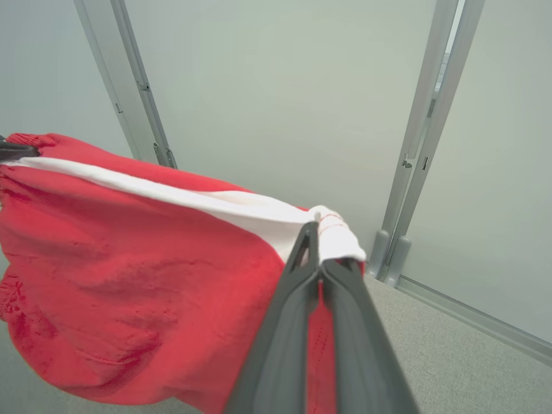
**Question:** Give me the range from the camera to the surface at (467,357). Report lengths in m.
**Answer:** 0.460 metres

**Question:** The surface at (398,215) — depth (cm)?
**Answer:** 68.5 centimetres

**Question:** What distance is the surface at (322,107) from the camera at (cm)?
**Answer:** 68.4 centimetres

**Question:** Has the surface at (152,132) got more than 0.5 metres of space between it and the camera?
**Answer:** Yes

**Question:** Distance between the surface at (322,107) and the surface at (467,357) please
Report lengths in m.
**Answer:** 0.602 metres

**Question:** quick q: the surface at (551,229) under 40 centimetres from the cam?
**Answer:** No

